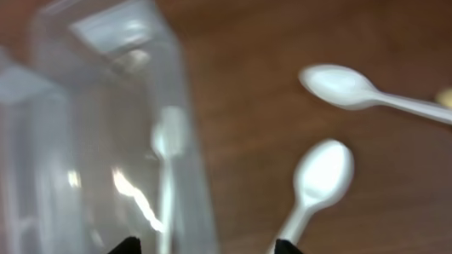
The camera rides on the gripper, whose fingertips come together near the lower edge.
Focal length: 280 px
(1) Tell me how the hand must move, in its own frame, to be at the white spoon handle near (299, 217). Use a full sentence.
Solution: The hand-frame displacement from the fingertips to the white spoon handle near (299, 217) is 8.8 cm to the right, 9.9 cm down and 14.3 cm forward.
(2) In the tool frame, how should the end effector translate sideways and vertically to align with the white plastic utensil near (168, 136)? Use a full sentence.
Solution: To line the gripper up with the white plastic utensil near (168, 136) in its own frame, it should move 4.7 cm to the left and 5.2 cm down.
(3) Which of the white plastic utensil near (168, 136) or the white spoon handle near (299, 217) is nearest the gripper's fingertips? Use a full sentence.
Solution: Given the white plastic utensil near (168, 136) and the white spoon handle near (299, 217), the closer one to the gripper is the white spoon handle.
